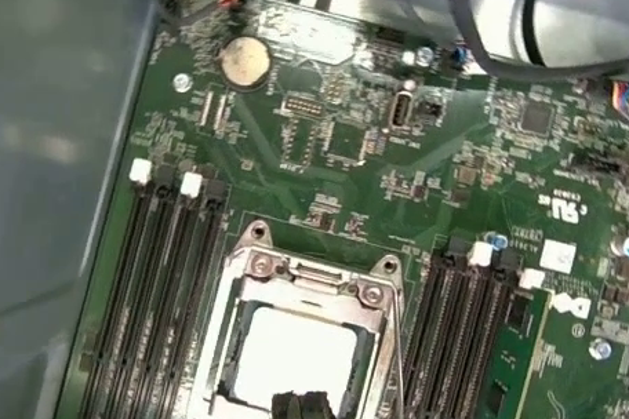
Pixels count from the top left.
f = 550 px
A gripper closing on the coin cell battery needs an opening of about 0.022m.
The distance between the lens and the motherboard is 0.227m.
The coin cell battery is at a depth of 0.222m.
